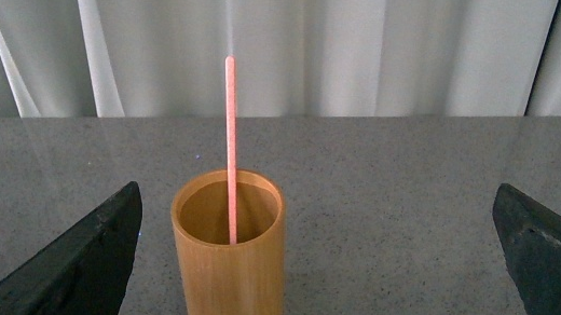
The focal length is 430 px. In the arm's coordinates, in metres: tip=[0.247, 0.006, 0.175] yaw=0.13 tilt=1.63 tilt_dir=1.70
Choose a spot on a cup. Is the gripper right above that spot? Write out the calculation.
Cup: at (233, 284)
Where the gripper would land: below the picture
Offset right in the picture ≈ -0.041 m
Offset up in the picture ≈ 0.125 m
Picture right, in the arm's axes = (cos(yaw), sin(yaw)) = (cos(0.13), sin(0.13)) = (0.992, 0.130)
Picture up, in the arm's axes = (-sin(yaw), cos(yaw)) = (-0.130, 0.992)
Move = offset right * picture right + offset up * picture up = -0.041 * (0.992, 0.130) + 0.125 * (-0.130, 0.992) = (-0.057, 0.119) m
Target = tip + move = (0.247, 0.006) + (-0.057, 0.119) = (0.190, 0.125) m
Distance to move = sqrt((-0.057)^2 + 0.119^2) = 0.132 m
Lined up (within 0.02 m)? 0.132 >= 0.02, so no
